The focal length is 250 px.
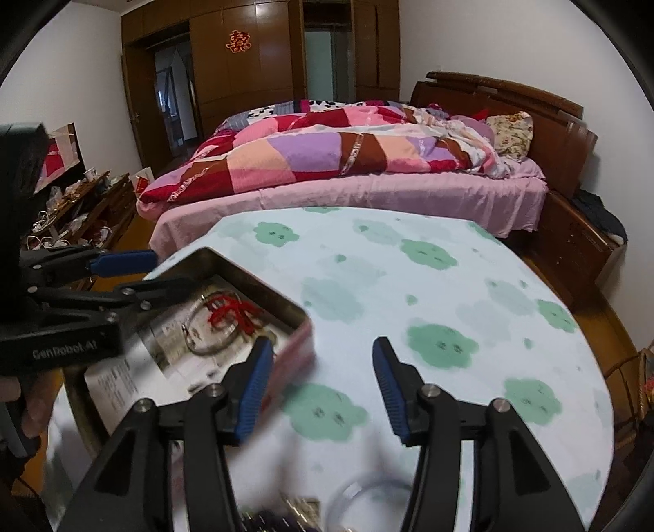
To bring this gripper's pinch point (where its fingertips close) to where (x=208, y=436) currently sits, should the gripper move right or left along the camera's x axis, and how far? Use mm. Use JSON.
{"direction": "left", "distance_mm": 32}

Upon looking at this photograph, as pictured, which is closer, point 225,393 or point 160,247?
point 225,393

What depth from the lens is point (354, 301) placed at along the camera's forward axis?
23.7cm

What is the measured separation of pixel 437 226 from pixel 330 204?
0.535 m

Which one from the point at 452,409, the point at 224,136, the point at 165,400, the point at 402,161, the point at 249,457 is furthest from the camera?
the point at 224,136

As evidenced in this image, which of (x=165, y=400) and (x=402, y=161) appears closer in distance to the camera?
(x=165, y=400)

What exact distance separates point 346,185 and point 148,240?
4.886 feet

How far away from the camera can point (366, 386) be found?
0.580 ft

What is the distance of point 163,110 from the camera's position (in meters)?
2.709

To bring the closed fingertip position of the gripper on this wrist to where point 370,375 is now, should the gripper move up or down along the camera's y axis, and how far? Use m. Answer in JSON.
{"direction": "down", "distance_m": 0.039}

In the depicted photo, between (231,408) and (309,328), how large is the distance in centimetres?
10.4

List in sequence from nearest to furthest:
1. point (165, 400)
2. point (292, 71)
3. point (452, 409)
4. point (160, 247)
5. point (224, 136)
point (452, 409) < point (165, 400) < point (160, 247) < point (224, 136) < point (292, 71)

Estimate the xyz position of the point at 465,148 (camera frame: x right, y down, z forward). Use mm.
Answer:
(698, -621, 923)

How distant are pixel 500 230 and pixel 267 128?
1196mm

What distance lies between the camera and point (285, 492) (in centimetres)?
11.9

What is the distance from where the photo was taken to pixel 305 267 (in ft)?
0.893

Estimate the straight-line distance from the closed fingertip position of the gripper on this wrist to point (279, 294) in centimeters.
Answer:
7.1

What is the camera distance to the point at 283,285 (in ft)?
0.837

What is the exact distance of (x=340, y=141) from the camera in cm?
80.4

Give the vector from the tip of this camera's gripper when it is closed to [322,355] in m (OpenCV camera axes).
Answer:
(0.002, 0.026, 0.071)

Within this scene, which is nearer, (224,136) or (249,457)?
(249,457)

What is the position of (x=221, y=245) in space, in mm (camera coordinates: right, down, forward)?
(-125, -44, 303)

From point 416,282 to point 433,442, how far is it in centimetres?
20.9

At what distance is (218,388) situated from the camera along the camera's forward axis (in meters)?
0.076

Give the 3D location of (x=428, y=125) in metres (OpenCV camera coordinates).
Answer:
(0.633, -0.891, 1.156)

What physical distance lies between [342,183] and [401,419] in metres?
0.819

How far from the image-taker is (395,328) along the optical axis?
212 millimetres
